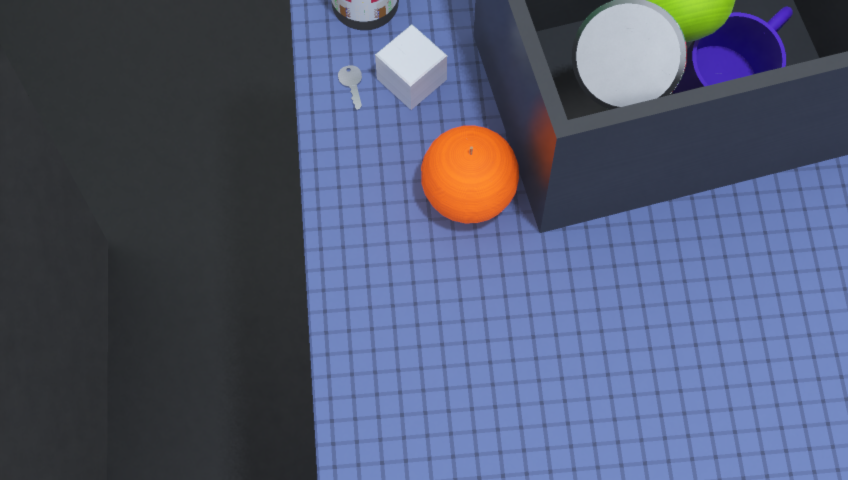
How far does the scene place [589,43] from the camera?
1.026m

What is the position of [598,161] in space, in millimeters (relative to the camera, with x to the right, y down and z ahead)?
(133, -60, 1046)

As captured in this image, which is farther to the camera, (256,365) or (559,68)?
(256,365)

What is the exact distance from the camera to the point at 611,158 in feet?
3.438

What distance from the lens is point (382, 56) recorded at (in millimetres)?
1165

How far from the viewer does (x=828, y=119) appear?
3.585 feet

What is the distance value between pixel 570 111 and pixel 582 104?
0.042 feet

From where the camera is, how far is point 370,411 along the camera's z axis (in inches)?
42.72

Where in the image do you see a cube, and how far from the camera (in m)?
[411, 66], 1.161 m

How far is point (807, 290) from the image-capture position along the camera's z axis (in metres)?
1.124

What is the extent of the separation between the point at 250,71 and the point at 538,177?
3.407 feet

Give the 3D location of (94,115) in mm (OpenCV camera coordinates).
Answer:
(-487, -184, 2020)

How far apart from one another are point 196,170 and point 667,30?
1097 mm

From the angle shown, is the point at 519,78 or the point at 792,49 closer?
the point at 519,78

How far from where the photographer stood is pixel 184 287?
1.910 meters

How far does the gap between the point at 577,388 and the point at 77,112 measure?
1.167 meters

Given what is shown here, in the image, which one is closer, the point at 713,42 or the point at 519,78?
the point at 519,78

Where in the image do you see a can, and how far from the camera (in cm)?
(628, 53), 102.1 cm

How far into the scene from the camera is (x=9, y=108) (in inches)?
57.82
